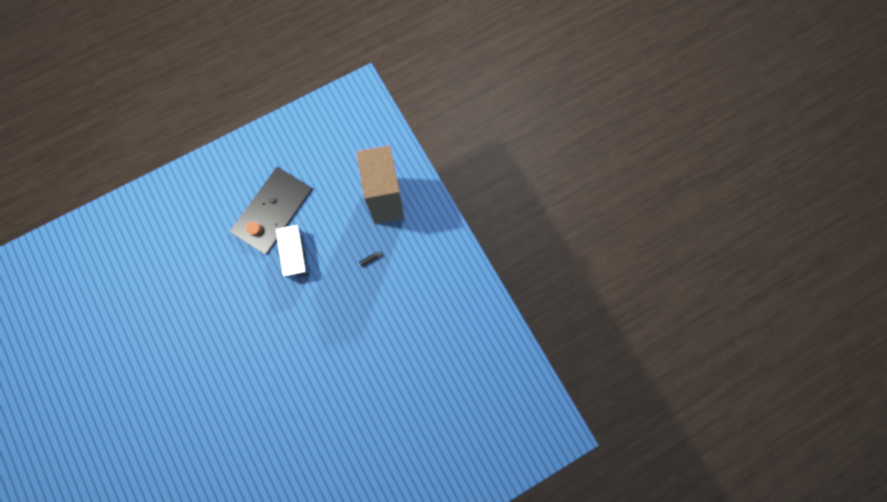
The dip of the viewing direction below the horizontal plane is 78 degrees.
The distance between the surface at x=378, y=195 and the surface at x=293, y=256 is 25 centimetres.
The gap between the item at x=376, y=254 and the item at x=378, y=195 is 6 centimetres.
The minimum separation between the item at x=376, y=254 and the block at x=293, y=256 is 11 centimetres.
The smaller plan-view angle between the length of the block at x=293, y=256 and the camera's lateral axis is 78 degrees.
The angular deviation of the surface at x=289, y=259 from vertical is 90 degrees.
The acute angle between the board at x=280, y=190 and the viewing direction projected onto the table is 28 degrees.
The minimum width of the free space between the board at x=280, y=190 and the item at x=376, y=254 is 18 centimetres.
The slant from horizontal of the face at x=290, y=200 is 0 degrees.
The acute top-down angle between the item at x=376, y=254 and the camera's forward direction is 55 degrees.
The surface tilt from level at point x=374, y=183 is 0 degrees.
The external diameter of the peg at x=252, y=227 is 3 centimetres.
